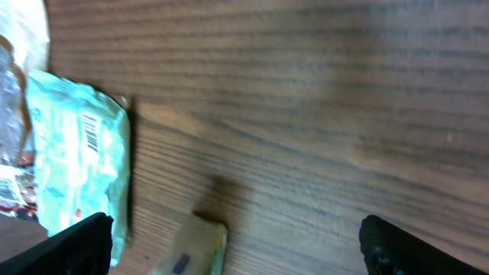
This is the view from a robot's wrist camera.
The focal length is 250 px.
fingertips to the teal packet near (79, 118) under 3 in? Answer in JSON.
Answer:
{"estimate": false}
